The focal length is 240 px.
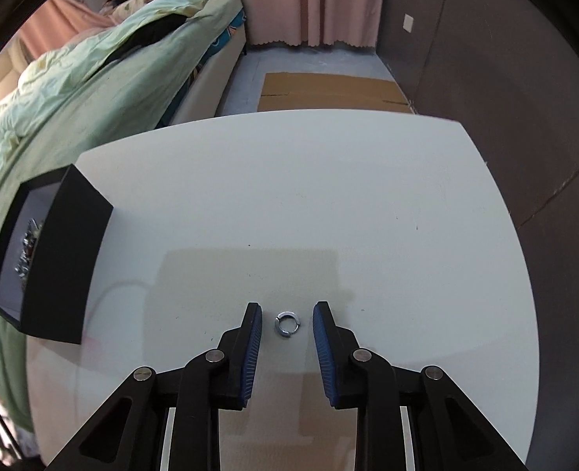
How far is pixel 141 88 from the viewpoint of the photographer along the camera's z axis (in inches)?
12.44

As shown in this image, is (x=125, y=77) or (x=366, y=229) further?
(x=125, y=77)

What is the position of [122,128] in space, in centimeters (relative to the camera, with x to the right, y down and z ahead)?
(-26.2, -17.5, 28.8)

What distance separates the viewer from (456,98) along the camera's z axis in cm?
55.8

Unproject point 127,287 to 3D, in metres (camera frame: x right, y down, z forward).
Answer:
(-0.108, 0.033, 0.132)

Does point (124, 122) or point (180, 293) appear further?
point (124, 122)

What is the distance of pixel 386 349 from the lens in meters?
0.112

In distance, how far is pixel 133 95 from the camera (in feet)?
0.984

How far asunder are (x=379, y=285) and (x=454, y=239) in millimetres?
67

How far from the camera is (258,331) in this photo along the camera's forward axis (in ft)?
0.348

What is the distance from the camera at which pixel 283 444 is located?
92mm

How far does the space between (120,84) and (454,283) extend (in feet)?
1.784

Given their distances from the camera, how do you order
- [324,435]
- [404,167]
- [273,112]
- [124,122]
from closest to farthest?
1. [324,435]
2. [404,167]
3. [273,112]
4. [124,122]

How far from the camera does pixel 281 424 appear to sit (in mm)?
97

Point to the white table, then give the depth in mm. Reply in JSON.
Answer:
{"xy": [321, 199], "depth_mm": 155}

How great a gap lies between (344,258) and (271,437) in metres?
0.109

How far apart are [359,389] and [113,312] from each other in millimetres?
154

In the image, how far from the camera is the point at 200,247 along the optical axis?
0.143m
